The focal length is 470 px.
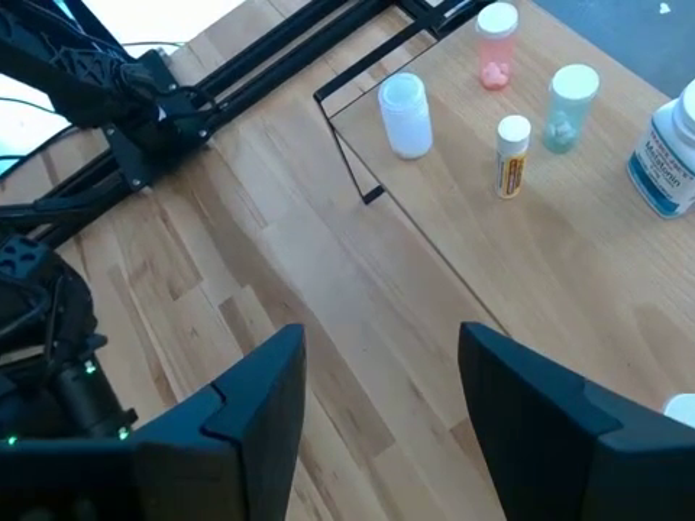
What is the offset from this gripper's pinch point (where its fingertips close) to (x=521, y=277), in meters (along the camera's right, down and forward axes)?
(0.106, -0.008, 0.205)

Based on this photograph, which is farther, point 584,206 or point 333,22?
point 333,22

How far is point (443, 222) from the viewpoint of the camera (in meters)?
0.34

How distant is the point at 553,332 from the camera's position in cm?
29.6

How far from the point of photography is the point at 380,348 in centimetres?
47.1

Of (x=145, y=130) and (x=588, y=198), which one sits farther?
(x=145, y=130)

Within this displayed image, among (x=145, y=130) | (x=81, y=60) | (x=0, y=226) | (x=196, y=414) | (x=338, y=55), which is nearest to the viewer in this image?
(x=196, y=414)

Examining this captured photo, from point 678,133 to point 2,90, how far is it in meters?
0.94

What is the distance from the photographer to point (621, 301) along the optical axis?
0.29m

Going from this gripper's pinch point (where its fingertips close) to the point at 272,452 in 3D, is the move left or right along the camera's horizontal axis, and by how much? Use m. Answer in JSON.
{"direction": "left", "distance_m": 0.022}

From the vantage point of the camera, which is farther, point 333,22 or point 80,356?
point 333,22

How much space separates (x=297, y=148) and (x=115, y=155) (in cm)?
24.6

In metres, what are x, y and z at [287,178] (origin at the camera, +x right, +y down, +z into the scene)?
(-0.073, -0.100, 0.573)

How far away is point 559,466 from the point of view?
0.07 metres

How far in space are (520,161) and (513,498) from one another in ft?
0.81

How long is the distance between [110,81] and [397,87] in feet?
1.14

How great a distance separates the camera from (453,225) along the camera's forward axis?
33.9cm

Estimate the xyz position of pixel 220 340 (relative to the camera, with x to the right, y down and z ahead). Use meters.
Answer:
(-0.139, 0.088, 0.516)

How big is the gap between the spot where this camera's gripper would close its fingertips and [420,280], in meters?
0.38

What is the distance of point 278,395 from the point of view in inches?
3.00

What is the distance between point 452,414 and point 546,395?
0.39 m

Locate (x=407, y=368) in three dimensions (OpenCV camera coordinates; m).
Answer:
(0.058, 0.105, 0.457)

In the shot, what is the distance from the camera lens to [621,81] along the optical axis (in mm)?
349

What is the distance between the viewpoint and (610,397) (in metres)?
0.07

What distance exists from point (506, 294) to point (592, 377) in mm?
71

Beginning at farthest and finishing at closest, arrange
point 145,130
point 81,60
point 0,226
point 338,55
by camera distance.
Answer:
1. point 338,55
2. point 145,130
3. point 81,60
4. point 0,226

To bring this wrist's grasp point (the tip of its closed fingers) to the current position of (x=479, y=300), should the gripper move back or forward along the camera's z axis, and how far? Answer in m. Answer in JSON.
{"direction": "forward", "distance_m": 0.206}
